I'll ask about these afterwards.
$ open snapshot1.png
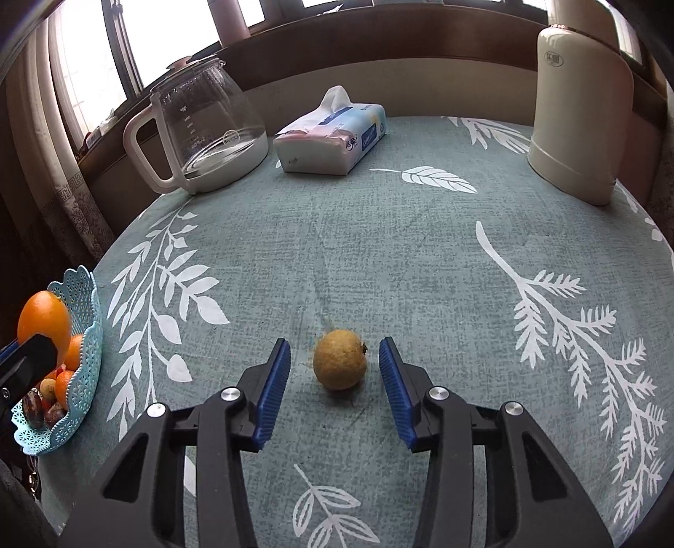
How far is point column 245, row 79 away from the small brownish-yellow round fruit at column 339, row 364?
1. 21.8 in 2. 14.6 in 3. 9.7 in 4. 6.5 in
1
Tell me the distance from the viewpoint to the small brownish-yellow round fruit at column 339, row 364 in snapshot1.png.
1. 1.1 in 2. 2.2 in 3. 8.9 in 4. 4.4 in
4
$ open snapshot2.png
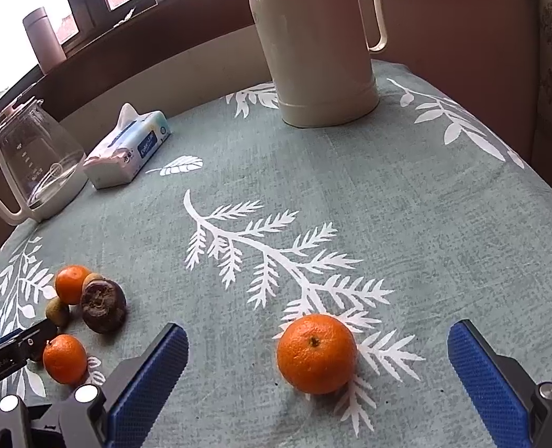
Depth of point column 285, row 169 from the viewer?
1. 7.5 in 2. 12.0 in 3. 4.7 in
2
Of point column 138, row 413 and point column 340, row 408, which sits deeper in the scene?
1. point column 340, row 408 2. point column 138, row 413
1
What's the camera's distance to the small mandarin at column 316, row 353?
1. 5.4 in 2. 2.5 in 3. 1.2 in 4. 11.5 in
1
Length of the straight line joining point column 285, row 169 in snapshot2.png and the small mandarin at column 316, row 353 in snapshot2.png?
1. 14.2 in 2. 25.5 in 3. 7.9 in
3
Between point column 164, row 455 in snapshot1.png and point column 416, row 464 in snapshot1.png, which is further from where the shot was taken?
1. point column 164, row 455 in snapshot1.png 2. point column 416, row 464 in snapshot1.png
2
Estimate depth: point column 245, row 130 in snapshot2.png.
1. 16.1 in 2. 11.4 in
1
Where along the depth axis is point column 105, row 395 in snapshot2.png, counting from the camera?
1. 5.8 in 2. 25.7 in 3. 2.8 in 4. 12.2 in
3
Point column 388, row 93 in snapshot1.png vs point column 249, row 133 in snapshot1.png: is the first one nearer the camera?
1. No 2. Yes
1
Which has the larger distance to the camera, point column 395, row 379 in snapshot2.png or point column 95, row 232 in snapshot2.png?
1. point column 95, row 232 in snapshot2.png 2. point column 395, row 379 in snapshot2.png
1
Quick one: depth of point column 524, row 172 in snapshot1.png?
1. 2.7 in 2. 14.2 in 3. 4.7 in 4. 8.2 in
4
